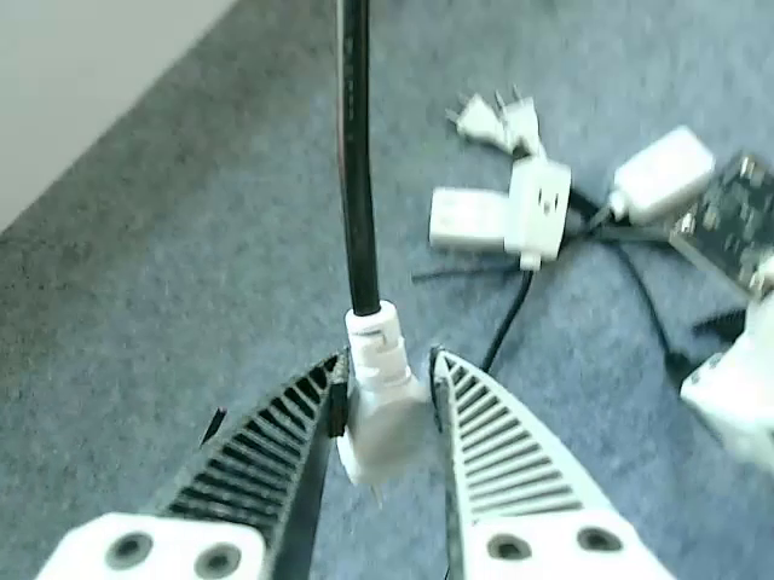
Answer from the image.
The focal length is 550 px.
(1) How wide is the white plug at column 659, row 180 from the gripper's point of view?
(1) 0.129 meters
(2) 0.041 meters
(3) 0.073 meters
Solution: 2
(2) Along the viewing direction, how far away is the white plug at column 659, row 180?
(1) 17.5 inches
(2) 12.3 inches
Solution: 2
